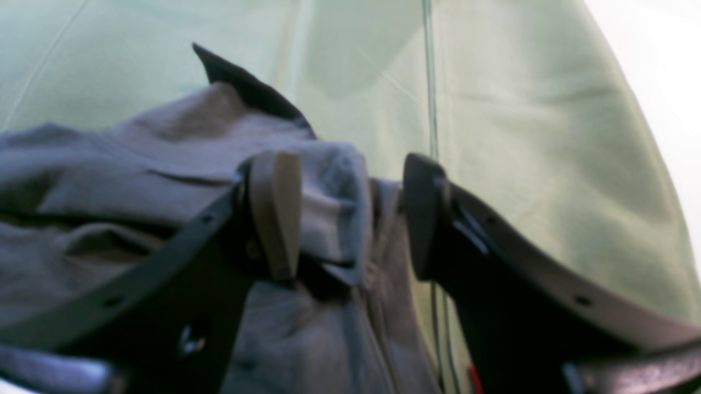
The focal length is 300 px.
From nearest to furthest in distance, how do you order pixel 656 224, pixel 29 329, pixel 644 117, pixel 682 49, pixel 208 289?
pixel 29 329, pixel 208 289, pixel 656 224, pixel 644 117, pixel 682 49

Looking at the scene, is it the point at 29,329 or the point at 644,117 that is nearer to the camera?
the point at 29,329

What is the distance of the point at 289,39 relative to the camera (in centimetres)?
29.9

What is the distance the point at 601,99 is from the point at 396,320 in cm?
26.4

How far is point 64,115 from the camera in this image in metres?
0.252

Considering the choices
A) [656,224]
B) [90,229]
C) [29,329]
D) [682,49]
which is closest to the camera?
[29,329]

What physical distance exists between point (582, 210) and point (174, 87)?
13.65 inches

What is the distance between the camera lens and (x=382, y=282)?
0.614ft

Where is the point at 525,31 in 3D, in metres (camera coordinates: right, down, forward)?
(0.179, -0.171, 0.307)

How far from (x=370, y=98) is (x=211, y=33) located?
0.180 m

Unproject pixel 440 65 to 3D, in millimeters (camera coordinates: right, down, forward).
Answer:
(84, -125, 283)

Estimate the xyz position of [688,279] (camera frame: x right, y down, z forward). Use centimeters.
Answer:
(21.4, 5.2, 18.6)

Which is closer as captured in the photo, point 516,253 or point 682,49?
point 516,253

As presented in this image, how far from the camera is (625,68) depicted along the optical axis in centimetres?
28.6

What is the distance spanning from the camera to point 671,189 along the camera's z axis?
0.735ft

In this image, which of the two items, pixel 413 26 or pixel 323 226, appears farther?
pixel 413 26

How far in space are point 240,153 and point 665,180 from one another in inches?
12.47

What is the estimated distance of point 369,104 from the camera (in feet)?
0.857

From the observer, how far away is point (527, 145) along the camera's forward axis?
0.243m

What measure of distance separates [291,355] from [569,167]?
242mm

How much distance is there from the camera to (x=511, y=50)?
0.963ft

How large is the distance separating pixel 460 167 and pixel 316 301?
5.74 inches

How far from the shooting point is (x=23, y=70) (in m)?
0.276
